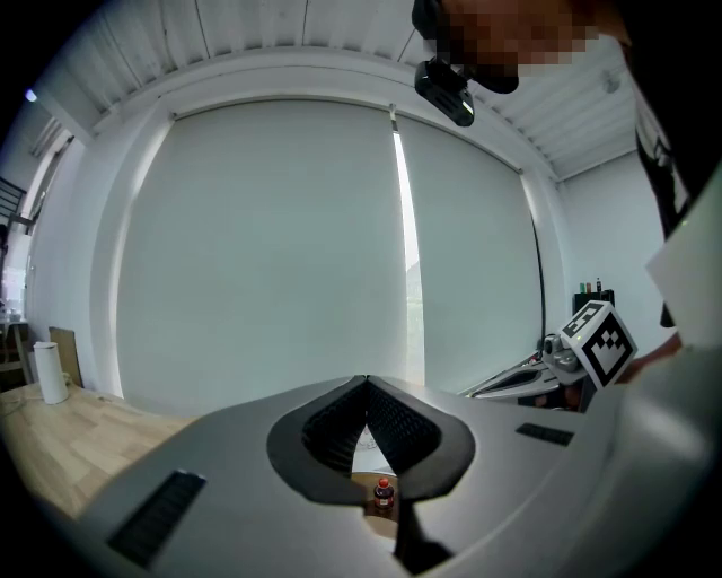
### Is point column 380, row 173 set back farther from the camera than point column 241, row 401?
yes

### What's the range from the camera to point column 262, row 255? Answer in centimetres.
It's about 70.8 centimetres away.

### Tell me how far into the scene point column 491, row 192 sits, measured from the camera. Answer in centimetres.
About 115.7 centimetres.

### Is point column 305, row 321 more than 100 centimetres from where the picture was taken?
no

### Now determine: point column 279, row 322 or point column 370, row 346, which is farther from the camera?
Point column 370, row 346 is further.

